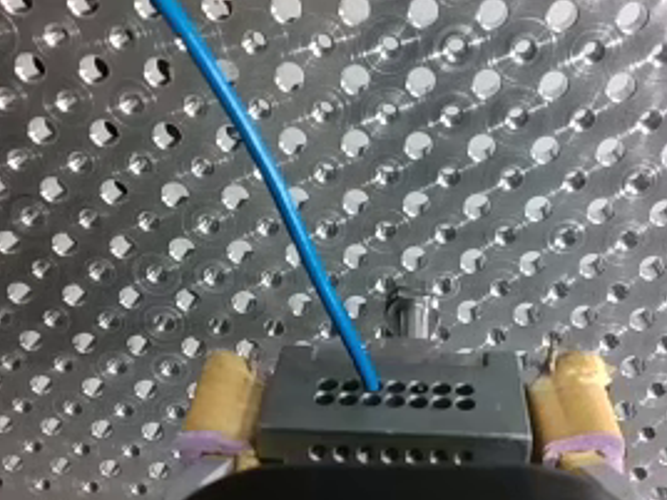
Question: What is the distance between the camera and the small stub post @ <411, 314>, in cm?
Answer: Depth: 25.4 centimeters.

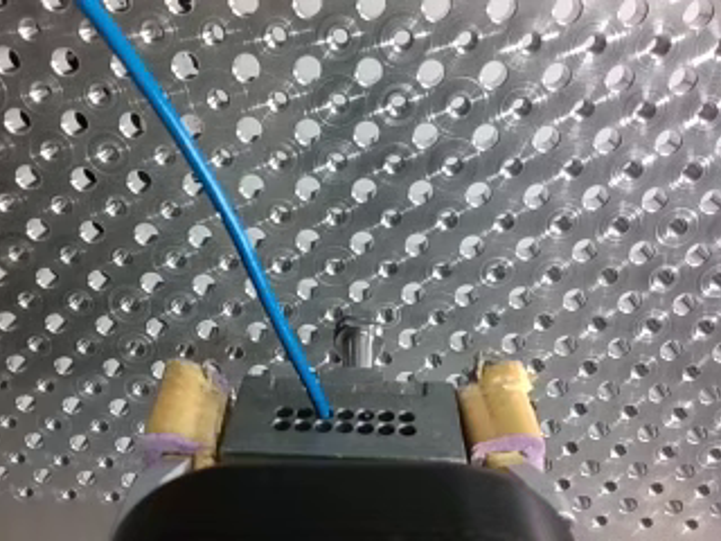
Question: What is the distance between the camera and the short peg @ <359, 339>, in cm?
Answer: Depth: 25.8 centimeters.

